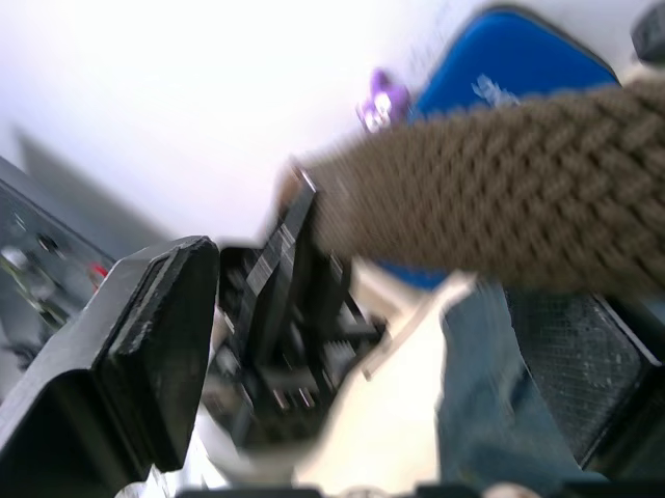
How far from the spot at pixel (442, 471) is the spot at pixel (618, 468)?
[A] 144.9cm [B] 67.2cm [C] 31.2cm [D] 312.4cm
[C] 31.2cm
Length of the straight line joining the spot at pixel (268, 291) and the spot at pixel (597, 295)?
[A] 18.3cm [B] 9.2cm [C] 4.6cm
[B] 9.2cm
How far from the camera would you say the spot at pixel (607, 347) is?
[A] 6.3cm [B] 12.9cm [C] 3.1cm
[A] 6.3cm
